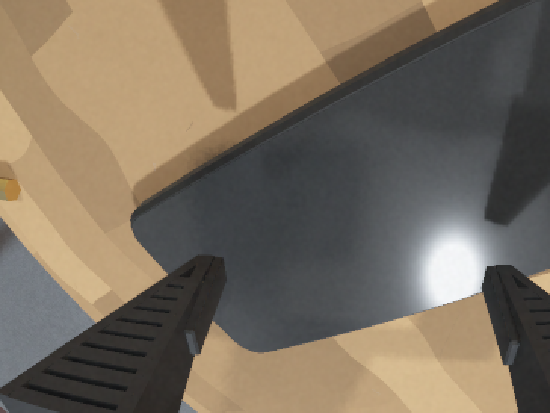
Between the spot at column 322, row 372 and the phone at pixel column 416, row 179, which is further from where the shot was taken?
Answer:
the spot at column 322, row 372
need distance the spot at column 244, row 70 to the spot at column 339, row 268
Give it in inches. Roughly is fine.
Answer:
roughly 2 in
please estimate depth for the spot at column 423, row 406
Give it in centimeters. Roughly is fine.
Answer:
roughly 17 cm
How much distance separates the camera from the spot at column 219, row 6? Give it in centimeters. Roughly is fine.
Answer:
roughly 11 cm
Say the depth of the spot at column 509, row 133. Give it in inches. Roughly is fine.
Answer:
roughly 4 in
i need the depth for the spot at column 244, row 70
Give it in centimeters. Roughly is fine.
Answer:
roughly 11 cm
